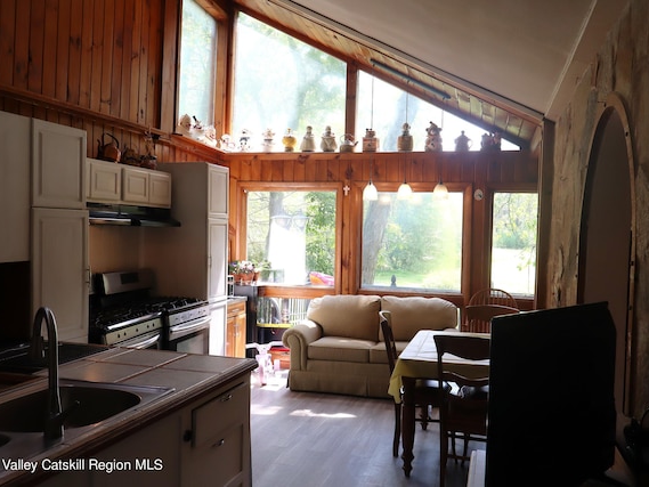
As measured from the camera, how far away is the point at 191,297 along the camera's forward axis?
5209mm

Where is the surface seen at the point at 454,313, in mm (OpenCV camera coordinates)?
(1315, 704, 5641)

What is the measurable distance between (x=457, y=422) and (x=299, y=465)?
1107 millimetres

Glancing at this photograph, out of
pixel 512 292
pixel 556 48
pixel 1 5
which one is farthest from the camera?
pixel 512 292

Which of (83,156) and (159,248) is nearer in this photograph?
(83,156)

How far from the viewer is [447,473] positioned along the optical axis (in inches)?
143

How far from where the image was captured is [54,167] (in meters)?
3.36

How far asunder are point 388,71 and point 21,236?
4170 mm

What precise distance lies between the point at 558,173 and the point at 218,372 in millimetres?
2732

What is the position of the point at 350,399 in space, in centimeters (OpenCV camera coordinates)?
(25, 147, 523)

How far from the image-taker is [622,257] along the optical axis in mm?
2575

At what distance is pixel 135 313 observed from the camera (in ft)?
13.8

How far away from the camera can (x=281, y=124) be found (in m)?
6.58

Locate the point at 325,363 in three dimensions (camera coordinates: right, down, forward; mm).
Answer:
(10, 1160, 5376)

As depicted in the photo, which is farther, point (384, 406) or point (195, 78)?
point (195, 78)

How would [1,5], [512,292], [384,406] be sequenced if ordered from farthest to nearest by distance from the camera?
[512,292] > [384,406] > [1,5]

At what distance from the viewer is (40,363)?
2.54 m

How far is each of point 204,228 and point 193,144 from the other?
1145mm

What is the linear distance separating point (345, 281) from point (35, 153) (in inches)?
149

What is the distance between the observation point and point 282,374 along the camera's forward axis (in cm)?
605

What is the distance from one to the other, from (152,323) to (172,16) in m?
3.09

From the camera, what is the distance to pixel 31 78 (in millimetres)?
3791

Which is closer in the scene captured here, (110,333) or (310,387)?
(110,333)
